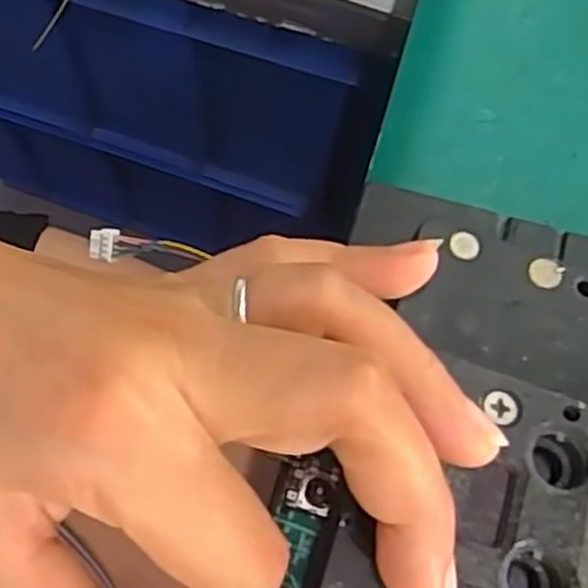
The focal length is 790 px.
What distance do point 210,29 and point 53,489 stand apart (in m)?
0.445

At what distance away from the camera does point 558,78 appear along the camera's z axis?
263 mm

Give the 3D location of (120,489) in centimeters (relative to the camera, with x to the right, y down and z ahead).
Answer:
(-3.2, 3.5, 14.8)

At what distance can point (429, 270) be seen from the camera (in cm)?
19.4

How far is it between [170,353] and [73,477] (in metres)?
0.029

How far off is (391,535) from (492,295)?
0.224 feet

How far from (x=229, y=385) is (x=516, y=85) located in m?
0.159

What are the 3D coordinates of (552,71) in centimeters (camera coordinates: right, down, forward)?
(8.5, -7.4, 26.3)

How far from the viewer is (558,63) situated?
26.5cm

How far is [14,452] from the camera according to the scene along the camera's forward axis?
0.484 feet

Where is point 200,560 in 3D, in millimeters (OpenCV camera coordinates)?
(-18, 49, 153)

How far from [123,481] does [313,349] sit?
0.143ft

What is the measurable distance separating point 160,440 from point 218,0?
1.345 feet

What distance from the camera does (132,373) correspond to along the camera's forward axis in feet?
0.492

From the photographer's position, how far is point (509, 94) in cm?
25.7

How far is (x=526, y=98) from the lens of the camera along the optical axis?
0.846 feet

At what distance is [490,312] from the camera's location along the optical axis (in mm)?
200

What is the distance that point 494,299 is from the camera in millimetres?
201
